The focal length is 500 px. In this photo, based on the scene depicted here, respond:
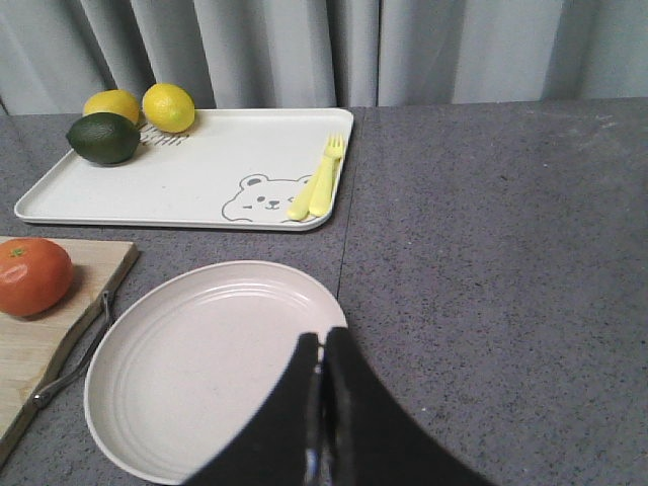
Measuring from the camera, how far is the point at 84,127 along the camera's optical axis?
628 millimetres

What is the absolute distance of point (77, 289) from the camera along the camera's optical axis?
0.466 m

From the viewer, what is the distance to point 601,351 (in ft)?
1.236

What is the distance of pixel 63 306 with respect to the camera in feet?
1.477

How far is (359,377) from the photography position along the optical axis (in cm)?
9.0

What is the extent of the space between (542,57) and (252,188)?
42.2 centimetres

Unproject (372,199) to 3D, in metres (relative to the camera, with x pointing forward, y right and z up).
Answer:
(0.555, 0.057, 0.035)

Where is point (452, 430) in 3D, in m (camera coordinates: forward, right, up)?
(0.340, 0.089, -0.135)

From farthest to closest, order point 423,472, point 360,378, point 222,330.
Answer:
1. point 222,330
2. point 360,378
3. point 423,472

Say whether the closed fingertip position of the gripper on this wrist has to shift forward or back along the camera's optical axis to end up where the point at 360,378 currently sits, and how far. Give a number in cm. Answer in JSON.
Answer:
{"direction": "back", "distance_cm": 2.7}

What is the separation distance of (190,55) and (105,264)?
411 mm

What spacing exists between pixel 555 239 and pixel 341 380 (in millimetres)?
446

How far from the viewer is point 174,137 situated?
71.0 centimetres

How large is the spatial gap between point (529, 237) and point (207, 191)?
14.06 inches

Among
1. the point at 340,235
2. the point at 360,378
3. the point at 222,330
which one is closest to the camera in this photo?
the point at 360,378

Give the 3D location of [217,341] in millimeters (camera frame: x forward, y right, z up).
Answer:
(418, -87, -92)

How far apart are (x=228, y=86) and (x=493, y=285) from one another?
500mm

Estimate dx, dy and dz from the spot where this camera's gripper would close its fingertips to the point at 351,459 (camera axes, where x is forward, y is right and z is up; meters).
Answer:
(-0.049, 0.001, 0.001)

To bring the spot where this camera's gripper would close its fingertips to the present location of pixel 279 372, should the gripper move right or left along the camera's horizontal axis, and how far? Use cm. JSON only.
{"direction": "left", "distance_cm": 3.5}

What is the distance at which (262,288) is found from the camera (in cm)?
45.1

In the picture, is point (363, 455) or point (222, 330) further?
point (222, 330)

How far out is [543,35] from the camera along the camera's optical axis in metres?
0.647

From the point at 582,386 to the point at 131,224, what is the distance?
17.89 inches

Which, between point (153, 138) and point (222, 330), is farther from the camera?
point (153, 138)

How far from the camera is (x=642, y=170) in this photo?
54.8cm

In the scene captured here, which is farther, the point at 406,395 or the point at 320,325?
the point at 320,325

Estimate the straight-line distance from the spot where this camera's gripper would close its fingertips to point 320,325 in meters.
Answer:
0.293
